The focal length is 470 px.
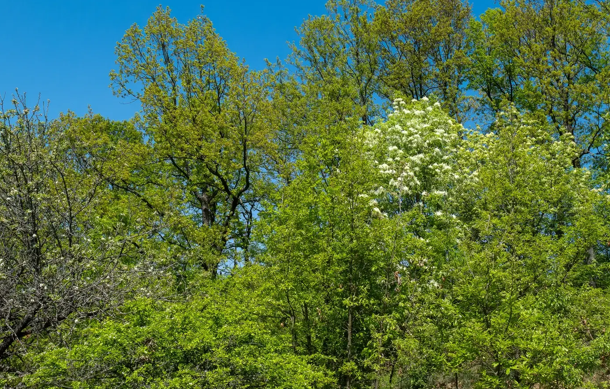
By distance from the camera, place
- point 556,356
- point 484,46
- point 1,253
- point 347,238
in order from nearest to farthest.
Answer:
point 556,356, point 1,253, point 347,238, point 484,46

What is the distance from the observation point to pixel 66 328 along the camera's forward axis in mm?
10402

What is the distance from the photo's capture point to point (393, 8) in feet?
89.1

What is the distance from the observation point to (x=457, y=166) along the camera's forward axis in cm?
2004

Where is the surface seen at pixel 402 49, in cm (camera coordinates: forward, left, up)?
(2703, -575, 844)

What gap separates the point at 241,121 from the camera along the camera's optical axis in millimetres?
20799

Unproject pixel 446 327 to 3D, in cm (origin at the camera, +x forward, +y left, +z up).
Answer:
(1034, -322, -302)

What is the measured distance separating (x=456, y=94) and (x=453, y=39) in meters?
3.11

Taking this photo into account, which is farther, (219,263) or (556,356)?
(219,263)

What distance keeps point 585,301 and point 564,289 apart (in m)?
0.73

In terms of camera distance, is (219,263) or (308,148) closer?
(308,148)

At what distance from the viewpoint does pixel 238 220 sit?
22.1 m

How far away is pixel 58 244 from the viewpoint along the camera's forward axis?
11.9 meters

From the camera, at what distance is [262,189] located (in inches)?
843

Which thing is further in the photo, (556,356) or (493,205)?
(493,205)

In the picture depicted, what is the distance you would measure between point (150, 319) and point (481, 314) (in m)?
6.52

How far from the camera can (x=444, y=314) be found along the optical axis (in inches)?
399

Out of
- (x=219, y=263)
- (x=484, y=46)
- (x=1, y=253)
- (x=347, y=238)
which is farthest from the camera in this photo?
(x=484, y=46)

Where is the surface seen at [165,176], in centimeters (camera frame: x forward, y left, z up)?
(2226, 644, 84)

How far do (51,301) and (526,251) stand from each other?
11002 millimetres

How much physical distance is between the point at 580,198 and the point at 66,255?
1611 centimetres

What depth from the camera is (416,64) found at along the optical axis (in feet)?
88.1

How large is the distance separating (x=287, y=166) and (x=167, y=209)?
6004 millimetres
